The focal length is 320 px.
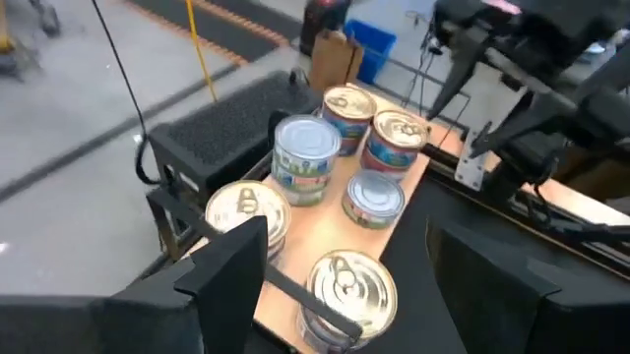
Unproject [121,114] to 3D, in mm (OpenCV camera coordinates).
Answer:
(-1052, -352, 1701)

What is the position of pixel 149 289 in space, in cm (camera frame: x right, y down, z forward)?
(-3.2, 2.1, 6.0)

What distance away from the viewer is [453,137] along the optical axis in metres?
0.701

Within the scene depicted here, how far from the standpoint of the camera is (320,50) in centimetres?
201.7

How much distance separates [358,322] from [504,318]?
22.8 cm

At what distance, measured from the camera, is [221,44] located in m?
2.348

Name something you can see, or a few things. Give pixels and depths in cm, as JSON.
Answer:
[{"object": "tins", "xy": [307, 158], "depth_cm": 38.3}]

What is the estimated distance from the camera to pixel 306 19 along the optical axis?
7.296ft

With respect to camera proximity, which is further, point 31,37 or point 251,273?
point 31,37

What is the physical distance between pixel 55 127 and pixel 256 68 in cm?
121.1

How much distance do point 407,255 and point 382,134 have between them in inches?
7.37

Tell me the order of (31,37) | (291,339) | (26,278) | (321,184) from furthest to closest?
(31,37)
(26,278)
(321,184)
(291,339)

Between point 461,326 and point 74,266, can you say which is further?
point 74,266

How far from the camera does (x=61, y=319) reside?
34 millimetres

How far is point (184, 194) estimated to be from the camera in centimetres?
99.3

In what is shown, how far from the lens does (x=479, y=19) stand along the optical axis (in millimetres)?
279

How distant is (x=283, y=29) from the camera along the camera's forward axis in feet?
8.786

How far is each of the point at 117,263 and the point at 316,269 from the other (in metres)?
1.173
